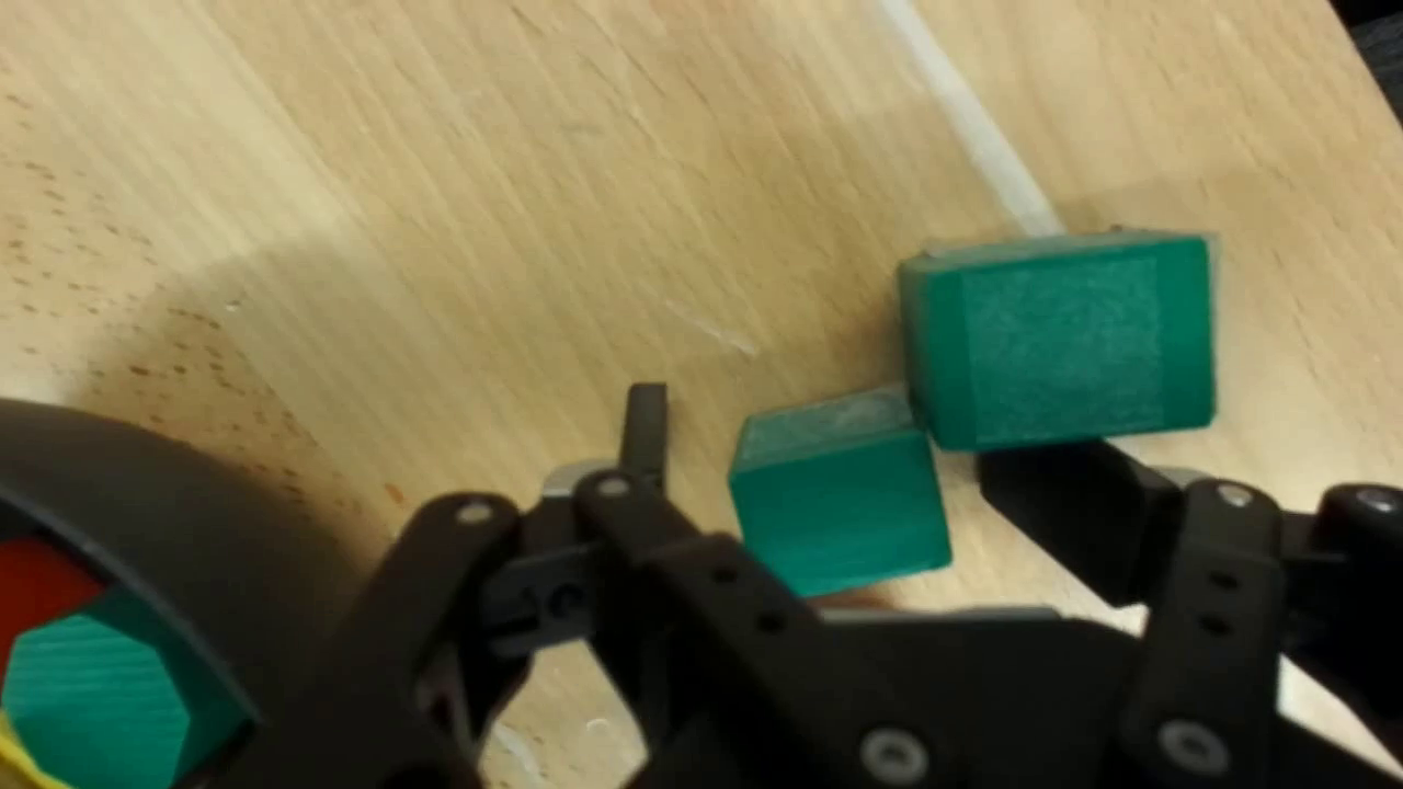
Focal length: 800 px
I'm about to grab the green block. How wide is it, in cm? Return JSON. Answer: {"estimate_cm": 3.2}
